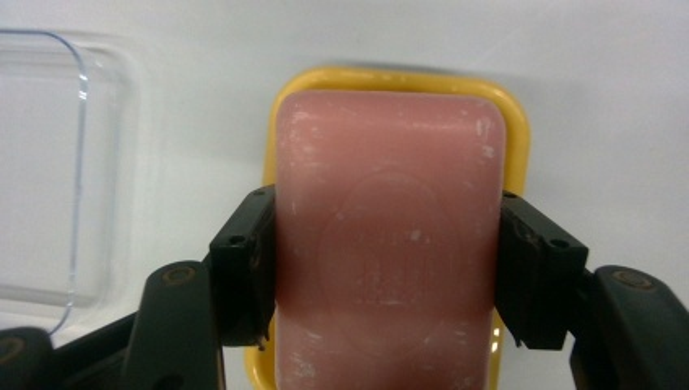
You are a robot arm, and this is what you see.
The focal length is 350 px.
point (83,291) camera distance = 7.0 inches
the pink soap bar at (387,244) camera distance = 2.9 inches
point (460,121) camera distance = 2.8 inches
point (171,244) camera distance = 6.8 inches
